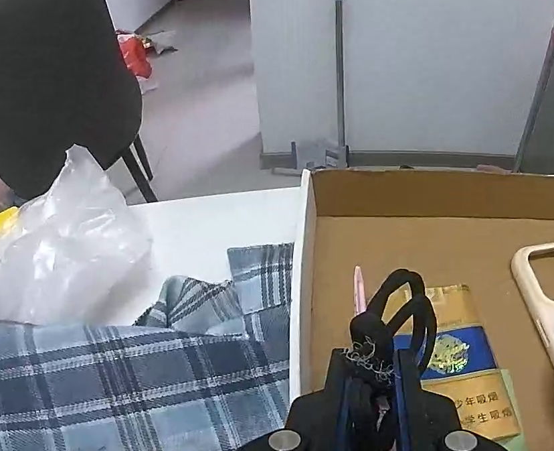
Next: pixel (343, 376) or pixel (241, 247), which is closer to the camera? -> That's pixel (343, 376).
Next: pixel (476, 189) or pixel (379, 364), which is closer to the camera? -> That's pixel (379, 364).
Next: pixel (344, 427) or pixel (158, 157), which is closer to the camera? -> That's pixel (344, 427).
Pixel (209, 102) — depth (centimeters)? -> About 191.6 cm.
What's the 3D distance pixel (241, 247) to pixel (379, 364) (centimeters)? -> Straight line: 15.4 cm.
Using depth, how far is pixel (343, 376) from pixel (158, 157) (centimeters)? -> Close to 168.2 cm.
